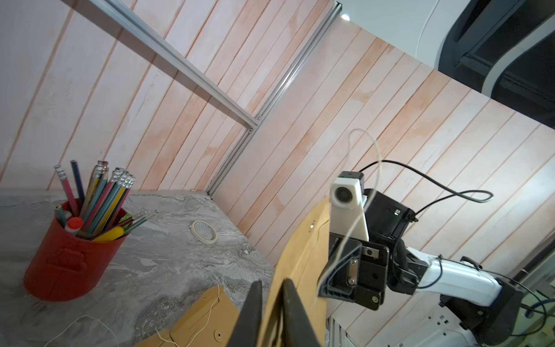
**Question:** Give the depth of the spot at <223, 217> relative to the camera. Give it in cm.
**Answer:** 80.8 centimeters.

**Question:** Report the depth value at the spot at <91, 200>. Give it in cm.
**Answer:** 29.1 centimeters.

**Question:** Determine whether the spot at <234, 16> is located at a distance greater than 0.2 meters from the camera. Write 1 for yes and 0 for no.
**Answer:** 1

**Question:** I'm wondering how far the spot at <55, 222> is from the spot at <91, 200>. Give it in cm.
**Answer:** 4.4 centimeters.

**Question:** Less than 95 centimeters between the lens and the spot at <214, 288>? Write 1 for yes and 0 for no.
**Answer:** 1

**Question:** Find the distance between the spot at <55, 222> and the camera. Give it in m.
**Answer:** 0.258 meters.

